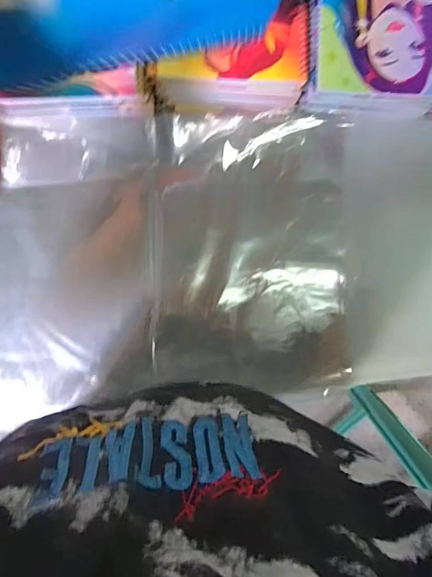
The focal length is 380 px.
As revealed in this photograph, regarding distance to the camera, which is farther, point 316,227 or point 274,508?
point 316,227

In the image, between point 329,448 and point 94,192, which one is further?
point 94,192

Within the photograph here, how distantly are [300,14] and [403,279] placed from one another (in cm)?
33.9

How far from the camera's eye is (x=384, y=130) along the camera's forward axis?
1.467ft

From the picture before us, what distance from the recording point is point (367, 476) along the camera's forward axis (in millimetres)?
264

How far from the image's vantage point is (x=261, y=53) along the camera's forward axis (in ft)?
1.12

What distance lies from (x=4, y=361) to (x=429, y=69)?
0.56 meters

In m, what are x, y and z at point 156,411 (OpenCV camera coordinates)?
(-0.042, 0.084, 0.284)

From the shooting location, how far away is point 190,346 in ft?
1.54

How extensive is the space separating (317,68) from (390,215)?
226mm

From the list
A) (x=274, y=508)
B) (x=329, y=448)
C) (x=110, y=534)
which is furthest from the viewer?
(x=329, y=448)

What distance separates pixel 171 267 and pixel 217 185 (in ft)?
0.38

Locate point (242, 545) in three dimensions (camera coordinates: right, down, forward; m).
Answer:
(0.013, 0.125, 0.208)

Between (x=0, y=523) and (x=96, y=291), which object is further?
(x=96, y=291)

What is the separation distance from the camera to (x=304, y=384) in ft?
1.60

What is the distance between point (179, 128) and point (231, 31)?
219 millimetres

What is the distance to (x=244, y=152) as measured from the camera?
17.57 inches

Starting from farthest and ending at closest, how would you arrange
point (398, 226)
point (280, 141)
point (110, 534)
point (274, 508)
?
point (398, 226)
point (280, 141)
point (274, 508)
point (110, 534)

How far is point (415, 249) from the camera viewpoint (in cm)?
49.5

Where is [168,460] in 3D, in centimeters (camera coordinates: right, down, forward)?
(-2.9, 10.2, 24.8)

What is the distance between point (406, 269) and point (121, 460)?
1.372 feet

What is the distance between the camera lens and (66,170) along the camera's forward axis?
1.417 ft

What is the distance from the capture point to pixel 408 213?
0.49 metres
